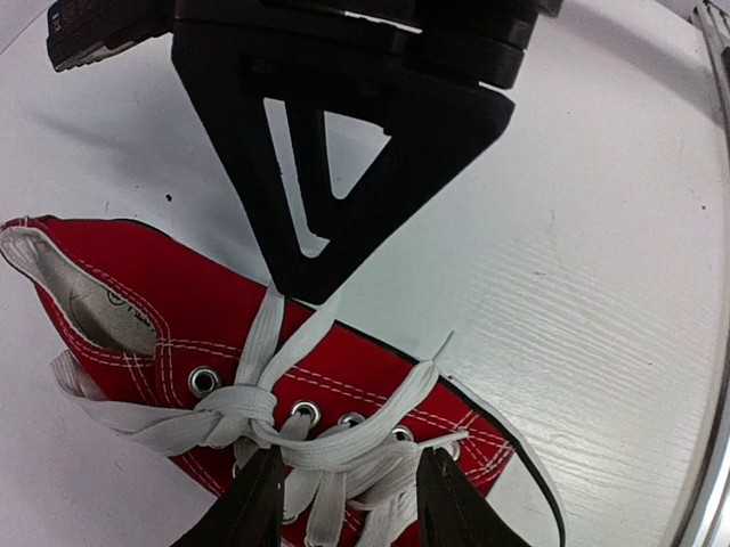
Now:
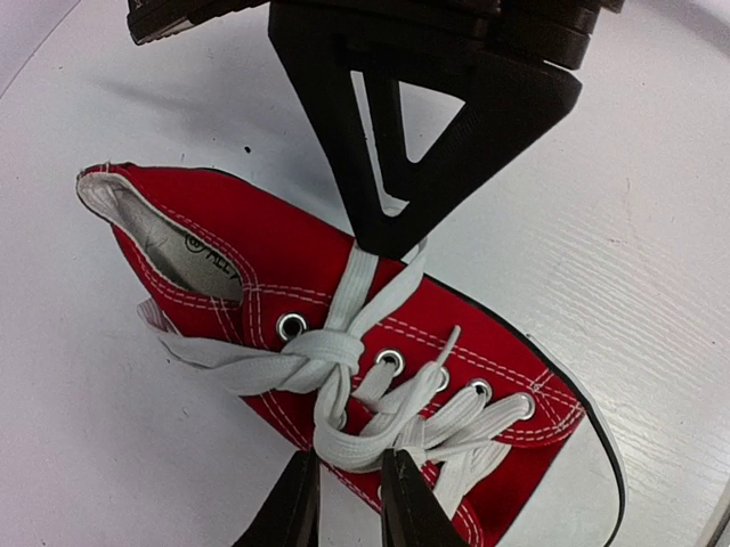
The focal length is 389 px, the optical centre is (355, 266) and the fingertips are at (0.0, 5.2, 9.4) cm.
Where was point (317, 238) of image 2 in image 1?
[228, 289]
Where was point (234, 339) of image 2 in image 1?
[148, 396]
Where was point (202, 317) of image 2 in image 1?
[117, 375]
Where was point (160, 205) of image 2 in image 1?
[77, 260]
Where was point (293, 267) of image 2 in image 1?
[204, 320]
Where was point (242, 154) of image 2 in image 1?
[164, 202]
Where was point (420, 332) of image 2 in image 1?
[334, 382]
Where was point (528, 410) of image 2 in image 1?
[453, 453]
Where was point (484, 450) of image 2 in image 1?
[410, 496]
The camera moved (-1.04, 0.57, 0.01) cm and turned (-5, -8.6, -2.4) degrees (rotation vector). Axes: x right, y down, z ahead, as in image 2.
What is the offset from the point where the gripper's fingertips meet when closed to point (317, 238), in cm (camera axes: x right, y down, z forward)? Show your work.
Same point in image 1: (228, 289)
Lens distortion: too large to triangulate
Estimated depth: about 13.2 cm
Right of the camera = (x - centre x) * depth / focal length = (317 - 355) * 13.2 / 389 = -1.3 cm
Down from the camera = (y - centre y) * depth / focal length = (238 - 266) * 13.2 / 389 = -1.0 cm
From the fingertips = (right, down, depth) - fingertips = (-1.3, -1.0, 13.2) - (0.0, 5.2, 9.4) = (-1.3, -6.2, 3.8) cm
Is that point where the fingertips would close? no
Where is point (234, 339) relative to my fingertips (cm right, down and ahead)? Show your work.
Same point in image 1: (148, 396)
Lens distortion: too large to triangulate
Estimated depth: about 11.2 cm
Right of the camera: about -3.7 cm
Down from the camera: about 2.2 cm
From the fingertips = (right, down, depth) - fingertips = (-3.7, 2.2, 11.2) - (0.0, 5.2, 9.4) = (-3.7, -3.0, 1.8) cm
Is that point where the fingertips would close? no
